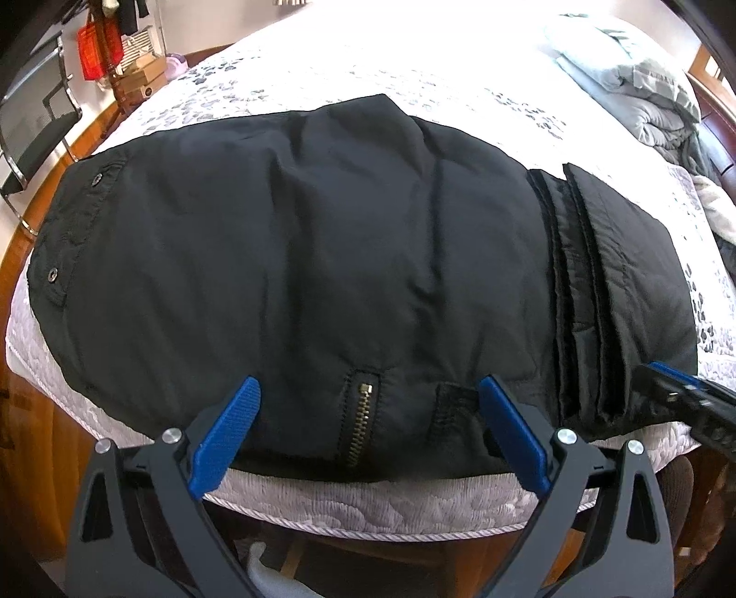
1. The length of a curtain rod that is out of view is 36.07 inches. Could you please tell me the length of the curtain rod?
36.07 inches.
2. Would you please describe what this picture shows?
A black garment lies partly folded on a bed with a pale patterned cover, with blue-padded gripper fingers in front of it and a chair in the background.
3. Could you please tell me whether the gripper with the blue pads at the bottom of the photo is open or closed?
It is open.
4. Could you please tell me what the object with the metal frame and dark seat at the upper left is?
A chair.
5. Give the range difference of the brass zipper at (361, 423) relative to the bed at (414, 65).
-27.8 centimetres.
